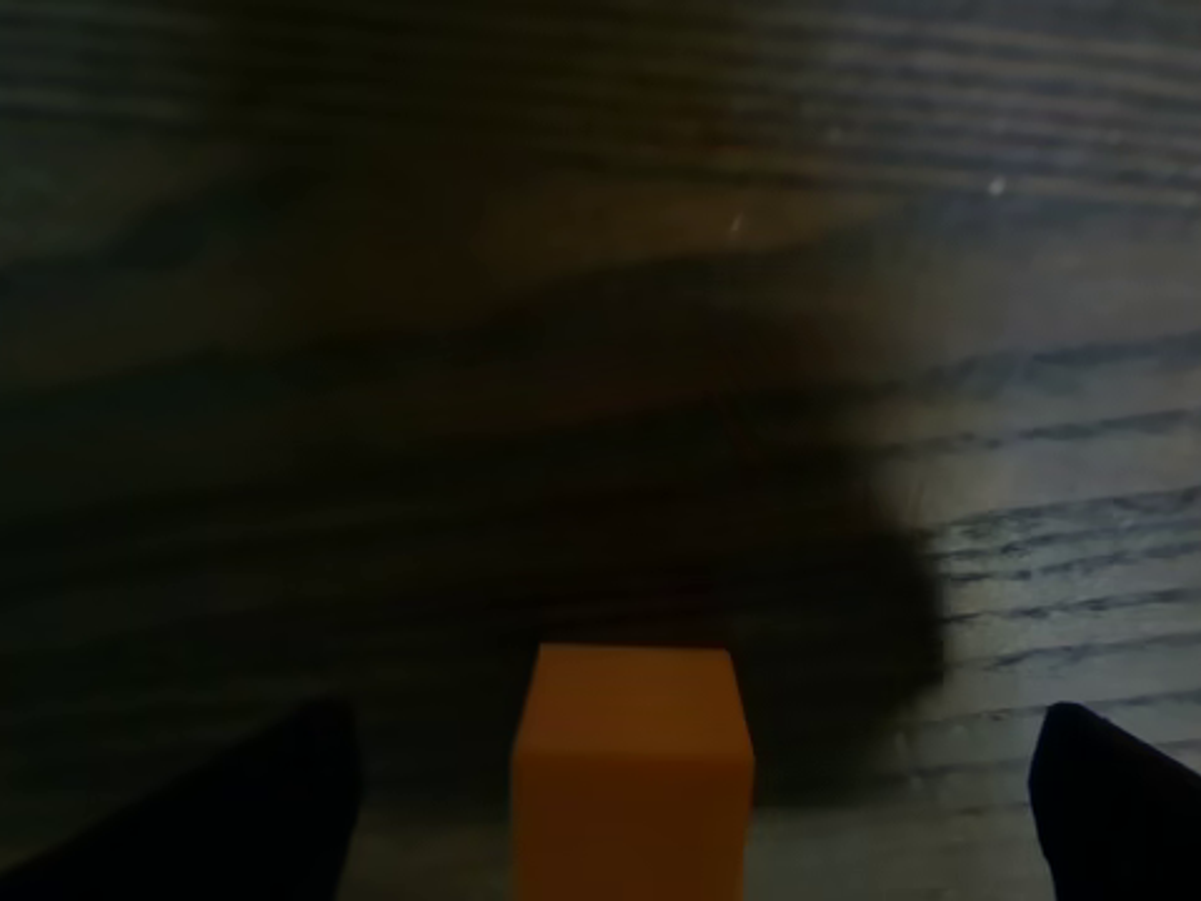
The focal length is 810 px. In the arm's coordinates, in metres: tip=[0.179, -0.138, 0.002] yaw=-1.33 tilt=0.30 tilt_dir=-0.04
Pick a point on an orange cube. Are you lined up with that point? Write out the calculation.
Orange cube: pixel (631, 767)
Going straight down, the gripper lands at: (689, 750)
Offset right in the image ≈ -0.008 m
Offset up in the image ≈ 0.007 m (measured in the arm's xy plane; from this camera angle, the point appears below the landing spot)
Image right, in the arm's axes = (cos(yaw), sin(yaw)) = (cos(-1.33), sin(-1.33)) = (0.238, -0.971)
Image up, in the arm's axes = (-sin(yaw), cos(yaw)) = (0.971, 0.238)
Move = offset right · image right + offset up · image up = -0.008 · (0.238, -0.971) + 0.007 · (0.971, 0.238) = (0.005, 0.009) m
Goal = tip + move = (0.179, -0.138) + (0.005, 0.009) = (0.184, -0.129) m
Distance to move = √(0.005² + 0.009²) = 0.010 m
Lined up (within 0.02 m)? 0.010 < 0.02, so yes
